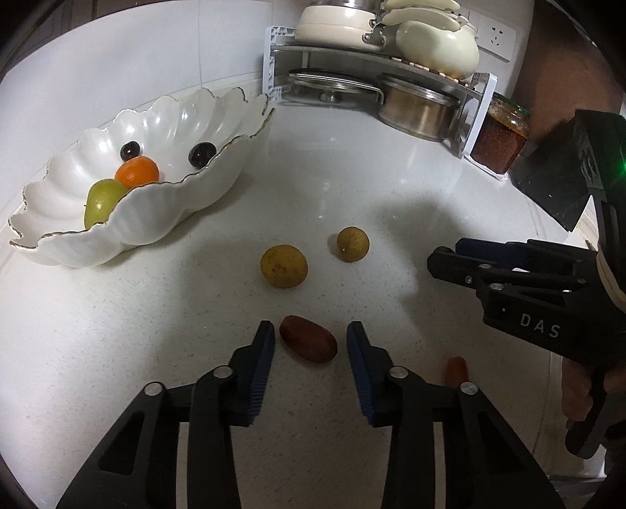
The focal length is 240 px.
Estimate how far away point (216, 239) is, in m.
0.17
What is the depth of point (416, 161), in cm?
28.0
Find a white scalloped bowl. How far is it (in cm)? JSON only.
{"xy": [179, 121], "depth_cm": 23.8}
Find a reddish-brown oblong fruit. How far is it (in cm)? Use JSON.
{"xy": [307, 338], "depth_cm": 11.5}
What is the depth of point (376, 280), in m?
0.15
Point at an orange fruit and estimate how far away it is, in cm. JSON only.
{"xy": [140, 170], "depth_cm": 15.9}
